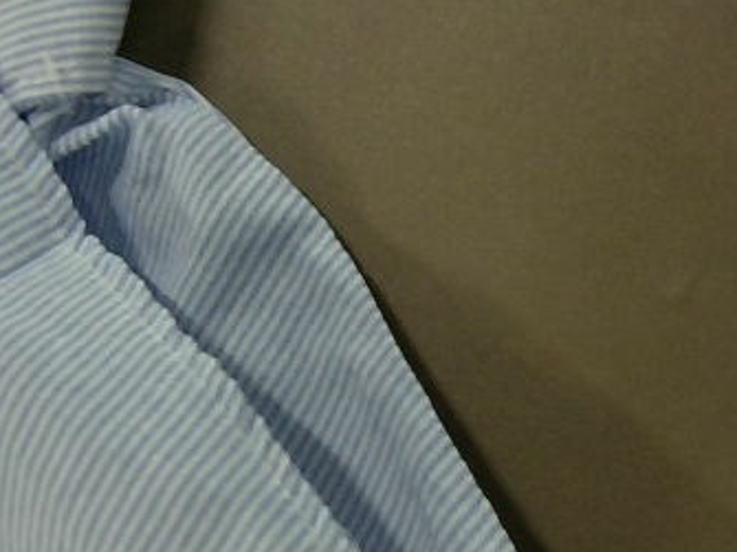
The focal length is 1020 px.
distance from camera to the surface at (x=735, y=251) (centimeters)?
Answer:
17.2
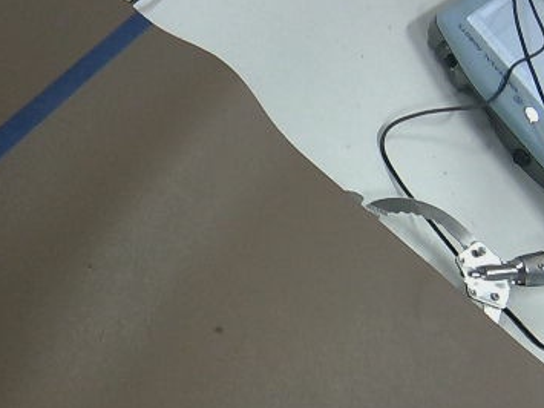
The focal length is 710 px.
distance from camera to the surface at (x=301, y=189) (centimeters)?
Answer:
36.5
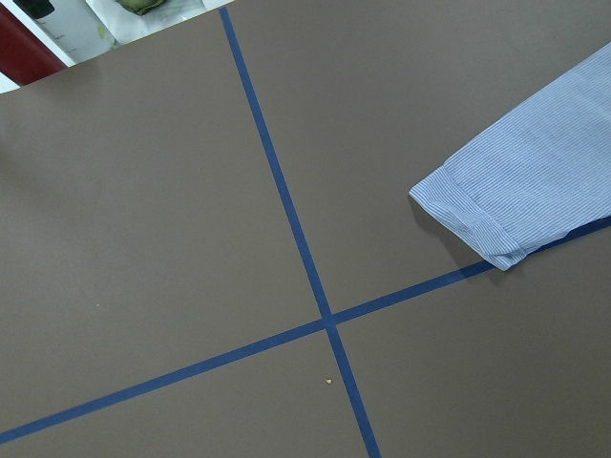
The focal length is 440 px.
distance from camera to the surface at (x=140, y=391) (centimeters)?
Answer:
42.9
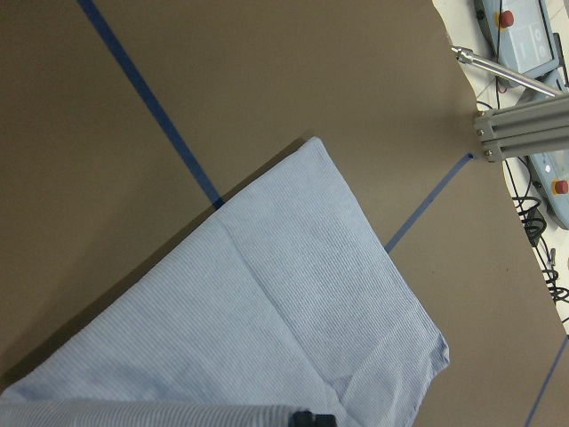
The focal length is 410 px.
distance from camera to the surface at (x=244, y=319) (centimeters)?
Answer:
35.4
